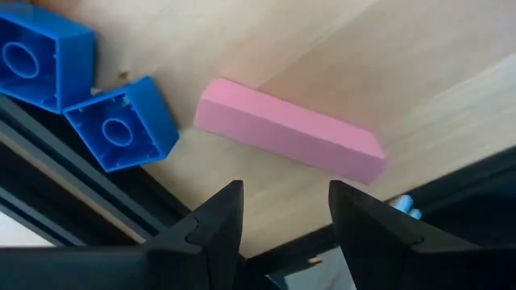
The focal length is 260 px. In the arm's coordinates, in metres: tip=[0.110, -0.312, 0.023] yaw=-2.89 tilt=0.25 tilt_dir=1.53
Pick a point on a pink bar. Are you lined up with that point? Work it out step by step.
Pink bar: at (288, 138)
Going straight down, the gripper lands at: (284, 157)
Gap right in the image ≈ 0.001 m
Gap up in the image ≈ 0.023 m
Image right, in the arm's axes = (cos(yaw), sin(yaw)) = (cos(-2.89), sin(-2.89)) = (-0.969, -0.249)
Image up, in the arm's axes = (-sin(yaw), cos(yaw)) = (0.249, -0.969)
Move = gap right · image right + gap up · image up = 0.001 · (-0.969, -0.249) + 0.023 · (0.249, -0.969) = (0.005, -0.023) m
Target = tip + move = (0.110, -0.312) + (0.005, -0.023) = (0.115, -0.335) m
Length of the move = √(0.005² + (-0.023)²) = 0.024 m
Lined up (within 0.02 m)? 0.024 ≥ 0.02, so no
